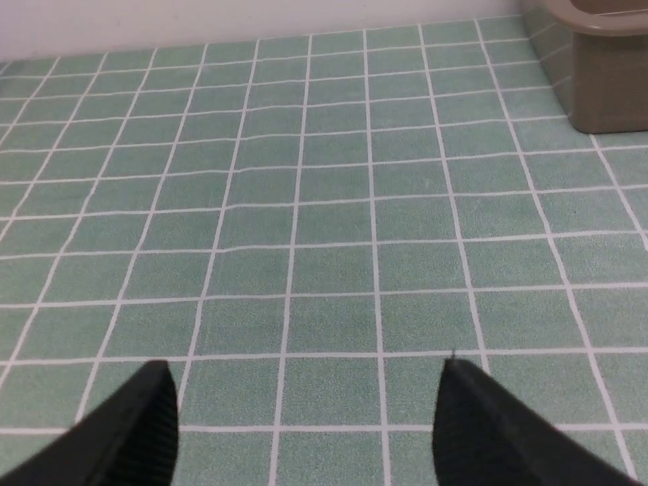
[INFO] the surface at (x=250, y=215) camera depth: 16.0 inches
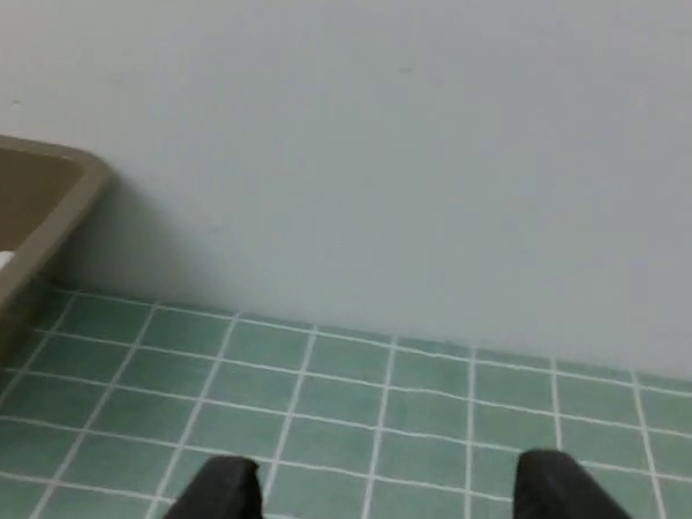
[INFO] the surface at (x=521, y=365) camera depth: 22.3 inches
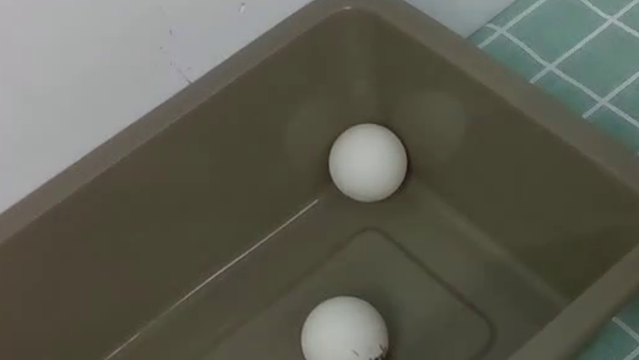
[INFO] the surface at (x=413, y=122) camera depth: 22.3 inches
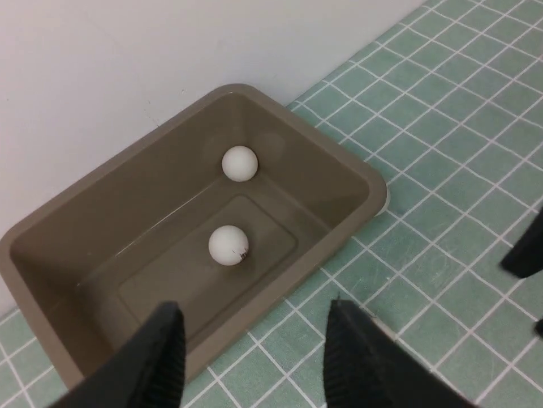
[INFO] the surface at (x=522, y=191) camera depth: 21.6 inches
